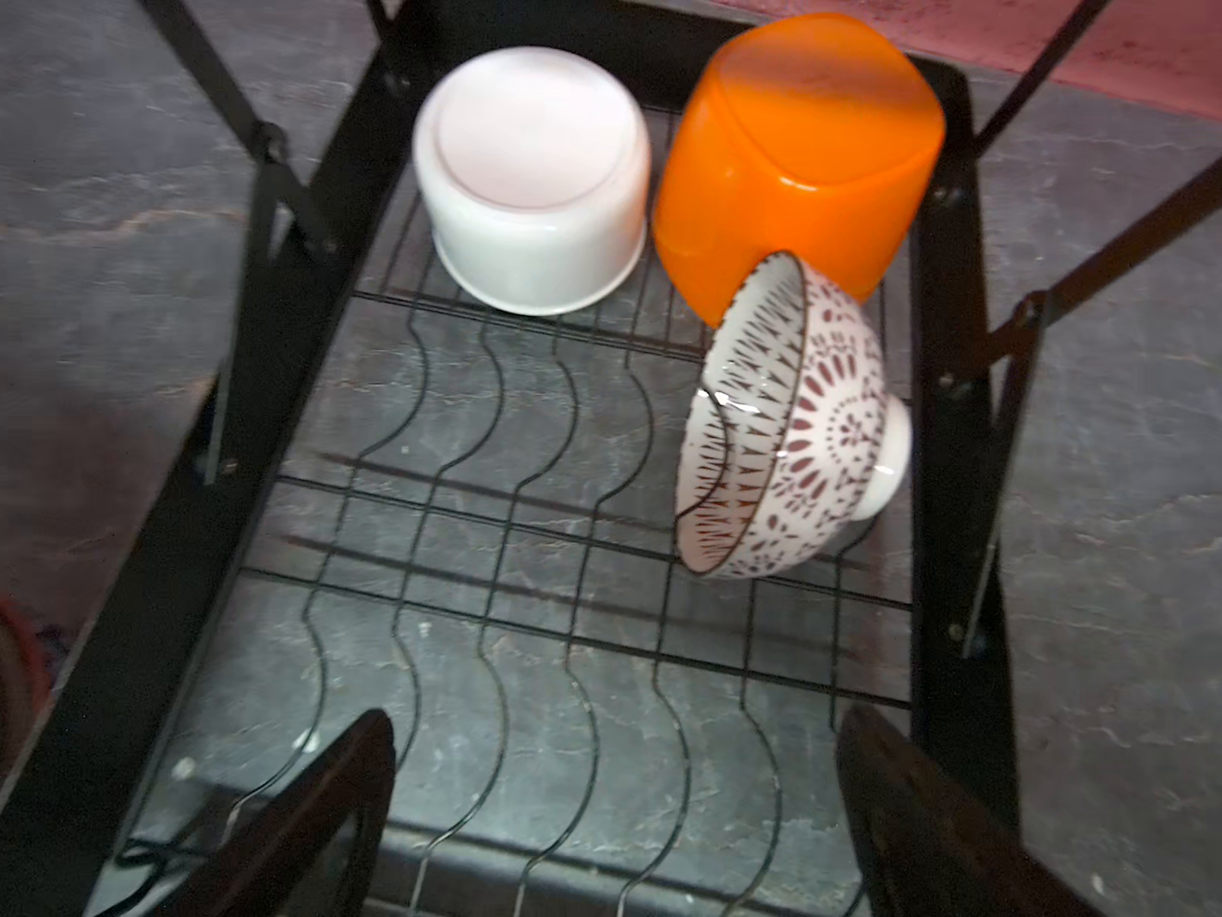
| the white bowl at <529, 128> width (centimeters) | 9.6 |
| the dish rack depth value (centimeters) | 23.5 |
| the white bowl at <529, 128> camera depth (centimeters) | 21.8 |
